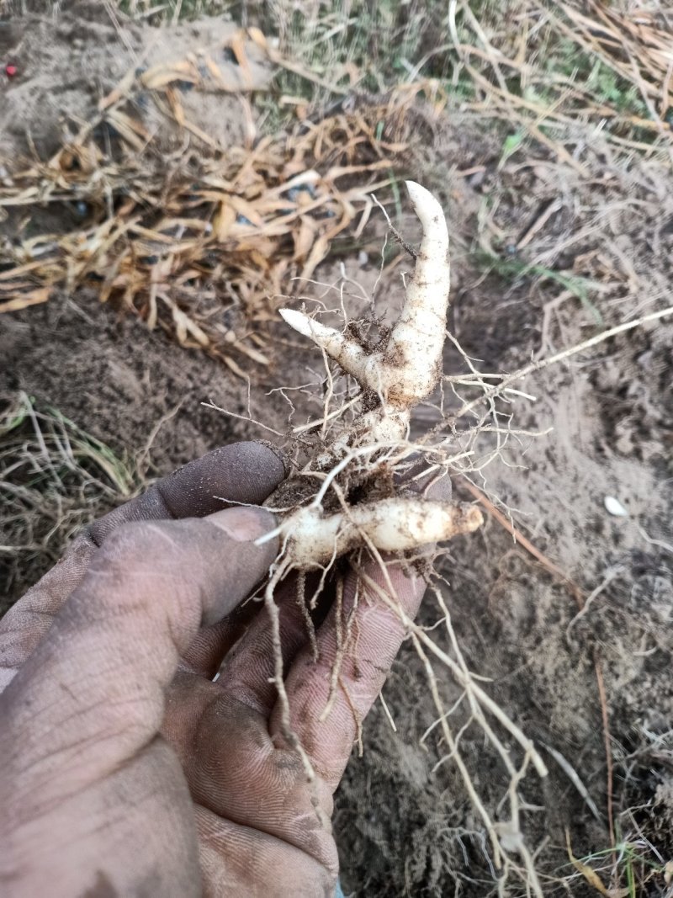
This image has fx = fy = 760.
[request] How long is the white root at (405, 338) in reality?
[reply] around 2.2 inches
